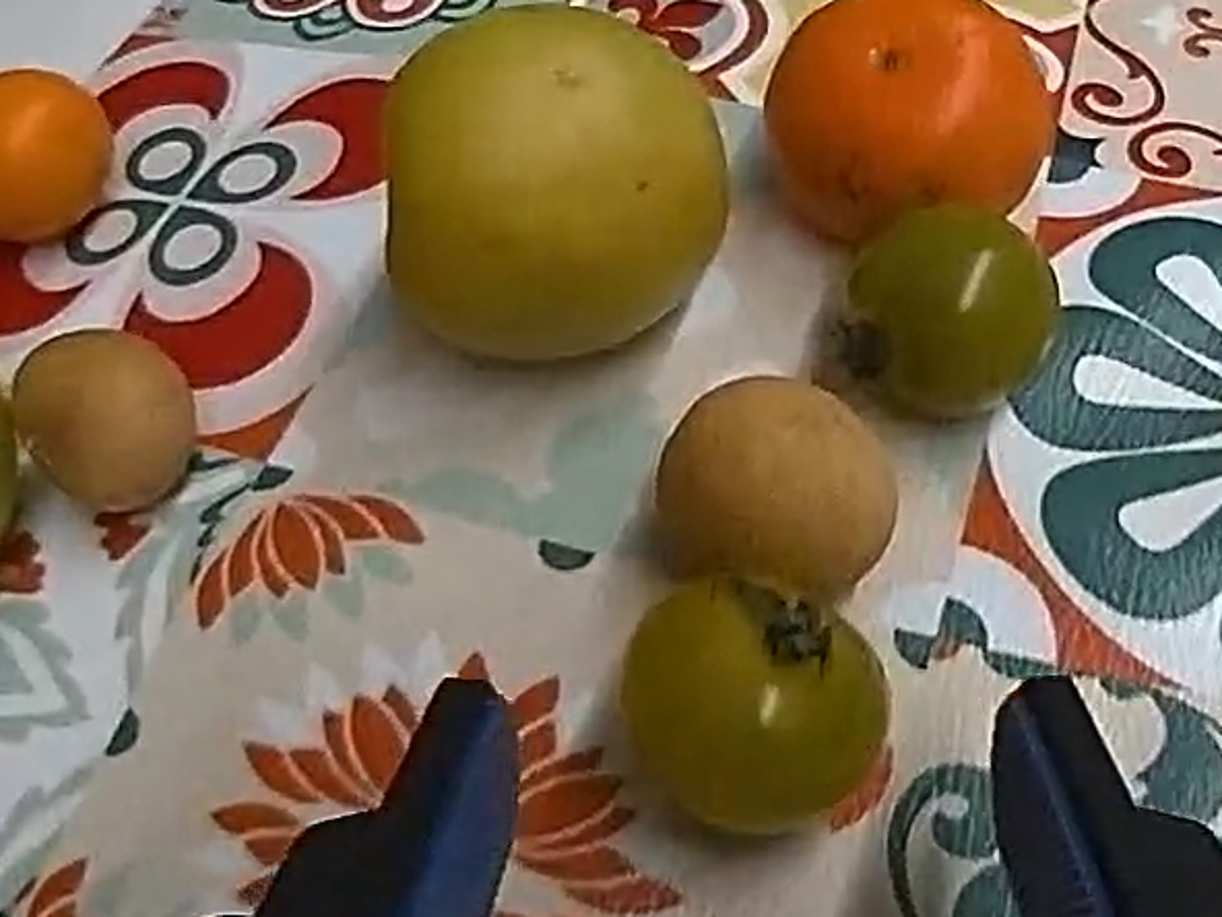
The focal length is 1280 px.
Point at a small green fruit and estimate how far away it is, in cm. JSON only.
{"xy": [758, 703], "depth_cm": 12.7}
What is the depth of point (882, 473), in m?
0.150
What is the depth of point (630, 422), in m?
0.179
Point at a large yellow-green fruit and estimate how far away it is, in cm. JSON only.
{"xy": [556, 186], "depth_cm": 15.4}
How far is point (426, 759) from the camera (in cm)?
10.1
